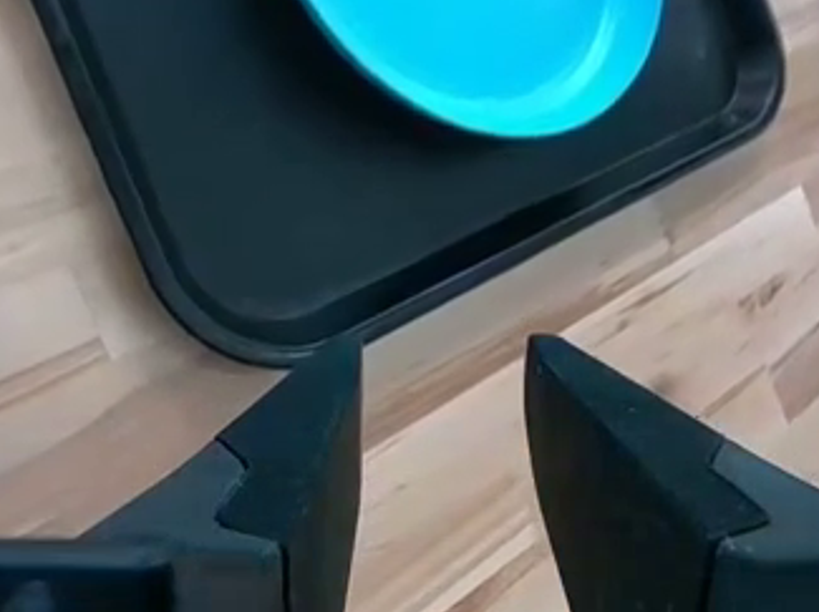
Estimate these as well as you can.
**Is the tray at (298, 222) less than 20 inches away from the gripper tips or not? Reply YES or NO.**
YES.

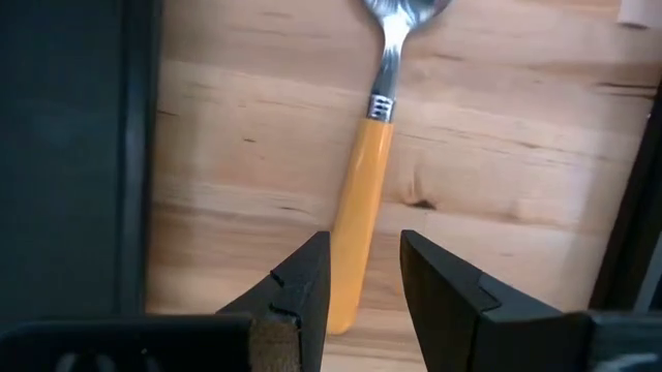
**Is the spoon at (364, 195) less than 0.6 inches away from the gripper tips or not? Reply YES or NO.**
NO.

